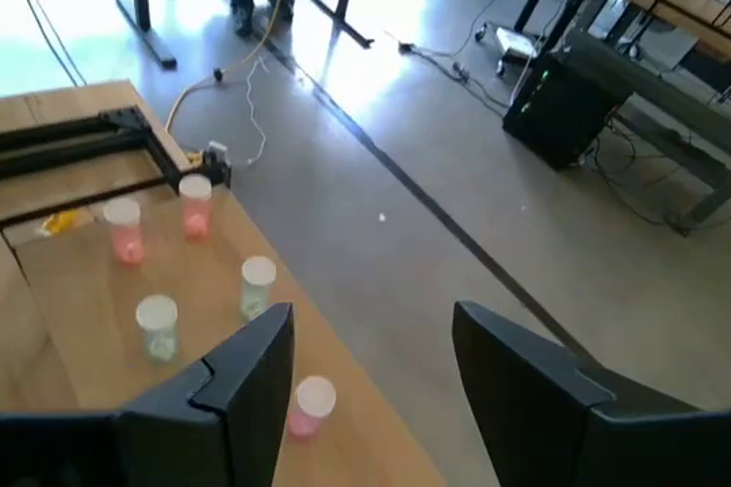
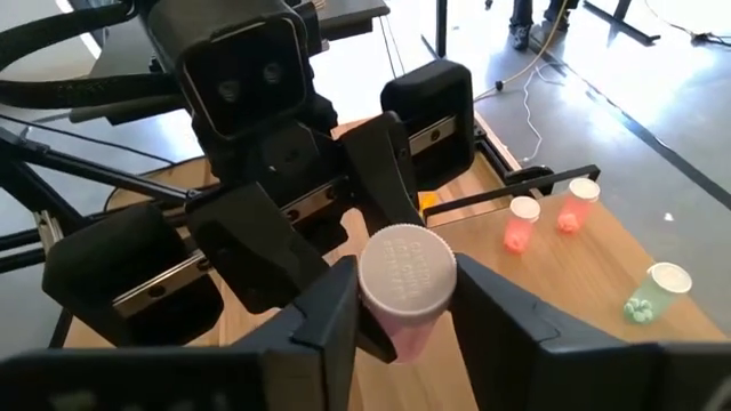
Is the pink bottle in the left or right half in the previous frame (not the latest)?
Left
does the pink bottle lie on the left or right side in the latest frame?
Right
